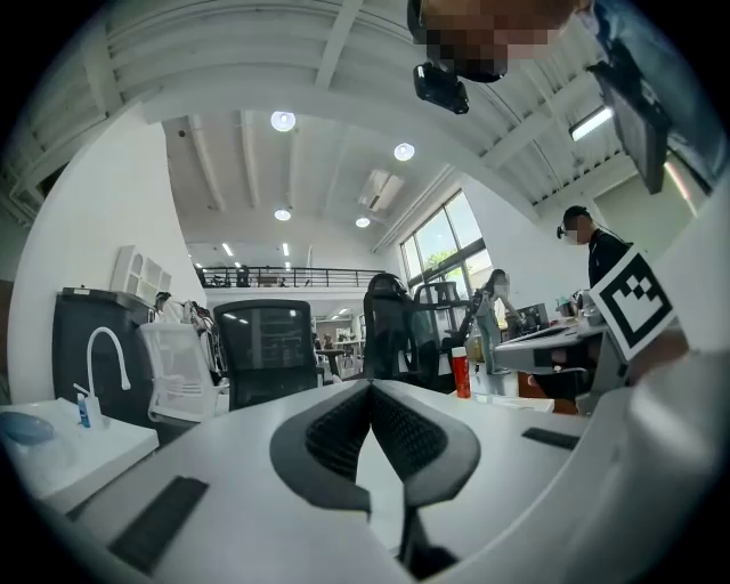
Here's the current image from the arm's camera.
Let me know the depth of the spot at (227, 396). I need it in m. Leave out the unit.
0.66
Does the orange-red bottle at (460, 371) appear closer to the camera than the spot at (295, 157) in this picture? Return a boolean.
true
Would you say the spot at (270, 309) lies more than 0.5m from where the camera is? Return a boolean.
true
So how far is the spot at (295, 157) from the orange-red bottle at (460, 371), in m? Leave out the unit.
5.01
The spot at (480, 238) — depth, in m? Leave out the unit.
3.29
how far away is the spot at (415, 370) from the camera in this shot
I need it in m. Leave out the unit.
1.18
